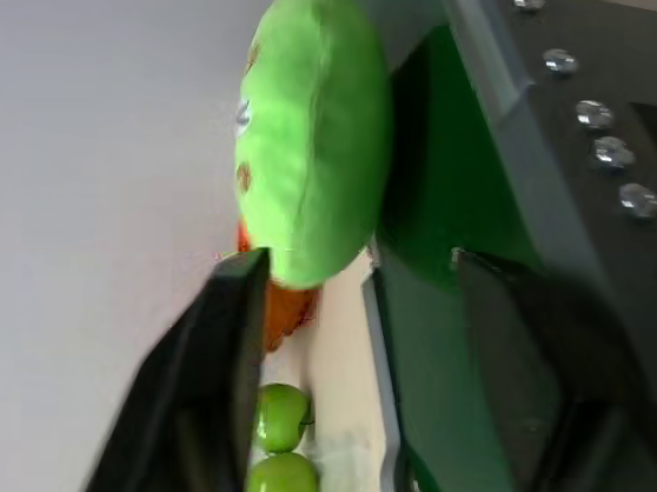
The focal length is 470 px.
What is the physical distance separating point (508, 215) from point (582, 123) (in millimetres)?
27

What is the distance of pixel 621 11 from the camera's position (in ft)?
0.430

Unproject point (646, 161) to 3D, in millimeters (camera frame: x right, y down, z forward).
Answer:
(72, -19, 105)

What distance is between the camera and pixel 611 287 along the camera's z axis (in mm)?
86

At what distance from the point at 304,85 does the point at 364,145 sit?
24 mm

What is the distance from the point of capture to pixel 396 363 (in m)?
0.167

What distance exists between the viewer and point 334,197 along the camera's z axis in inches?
5.70

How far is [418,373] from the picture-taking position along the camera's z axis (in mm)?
153

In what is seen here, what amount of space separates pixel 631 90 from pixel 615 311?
66mm

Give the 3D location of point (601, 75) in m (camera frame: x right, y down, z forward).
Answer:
(0.069, -0.043, 0.116)

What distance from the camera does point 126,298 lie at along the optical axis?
0.646 m

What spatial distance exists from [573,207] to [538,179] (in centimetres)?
1.2

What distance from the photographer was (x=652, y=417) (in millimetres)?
67

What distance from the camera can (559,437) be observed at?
0.233 ft

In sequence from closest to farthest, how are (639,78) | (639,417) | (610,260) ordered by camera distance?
(639,417) < (610,260) < (639,78)

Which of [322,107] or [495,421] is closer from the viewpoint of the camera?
[495,421]

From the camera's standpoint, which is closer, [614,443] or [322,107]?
[614,443]

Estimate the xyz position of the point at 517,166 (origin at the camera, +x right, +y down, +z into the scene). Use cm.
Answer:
(4.4, -1.9, 10.9)

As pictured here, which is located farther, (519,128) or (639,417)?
(519,128)

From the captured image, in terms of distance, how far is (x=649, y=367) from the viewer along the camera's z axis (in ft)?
0.261

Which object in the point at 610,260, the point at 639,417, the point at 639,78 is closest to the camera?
the point at 639,417

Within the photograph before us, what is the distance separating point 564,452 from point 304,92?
10.4cm

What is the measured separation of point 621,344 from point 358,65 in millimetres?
96
